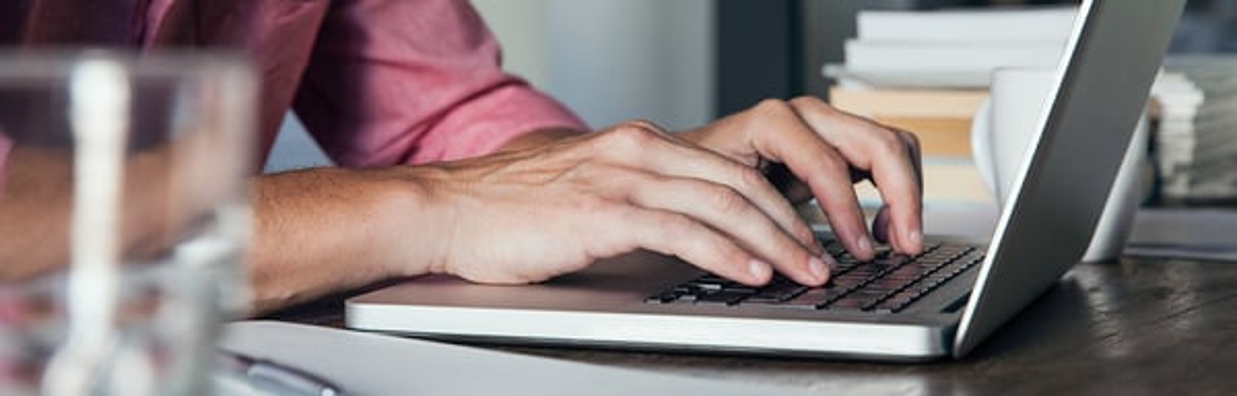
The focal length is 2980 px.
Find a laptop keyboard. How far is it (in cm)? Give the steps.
Location: (844, 283)
Endpoints: (646, 300), (980, 262)
Size in the image = √((980 - 646)² + (300 - 262)²) = 336 px
Actual size ≈ 18.0 cm
Distance from the camera = focal length × actual size / size in the image = 2980 × 18.0 / 336 = 159.6 cm
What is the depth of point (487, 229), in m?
1.664
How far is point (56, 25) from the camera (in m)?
1.971
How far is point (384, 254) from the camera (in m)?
1.680
